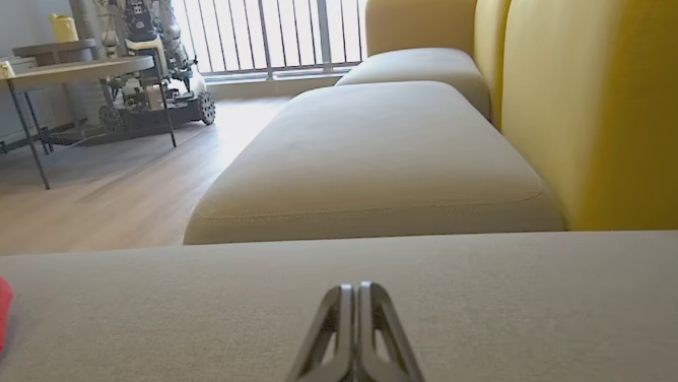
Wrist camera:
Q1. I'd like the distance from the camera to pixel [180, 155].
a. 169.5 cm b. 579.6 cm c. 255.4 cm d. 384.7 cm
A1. c

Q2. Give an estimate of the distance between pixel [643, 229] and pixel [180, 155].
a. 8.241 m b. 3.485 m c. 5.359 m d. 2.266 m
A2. d

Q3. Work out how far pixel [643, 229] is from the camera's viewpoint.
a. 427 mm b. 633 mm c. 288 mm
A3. b

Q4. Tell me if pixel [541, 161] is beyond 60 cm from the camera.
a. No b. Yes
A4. b

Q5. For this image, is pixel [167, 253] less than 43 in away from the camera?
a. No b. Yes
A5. b

